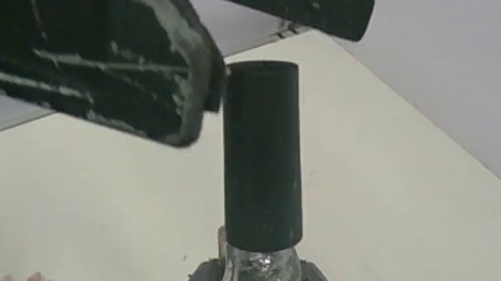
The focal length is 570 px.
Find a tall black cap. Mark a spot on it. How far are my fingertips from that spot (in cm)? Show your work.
Where the fingertips would meet: pixel (259, 275), depth ~ 14.9 cm
Tall black cap: pixel (259, 99), depth ~ 10.8 cm
Forward = object depth - fingertip depth = 10.8 - 14.9 = -4.1 cm
Right of the fingertips ~ 0.1 cm
Down from the fingertips ~ -3.8 cm
Straight-line distance = sqrt(forward**2 + right**2 + down**2) = sqrt((-4.1)**2 + 0.1**2 + (-3.8)**2) = 5.6 cm
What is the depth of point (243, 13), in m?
0.942
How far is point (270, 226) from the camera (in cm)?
11.5
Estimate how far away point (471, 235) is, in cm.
70.3
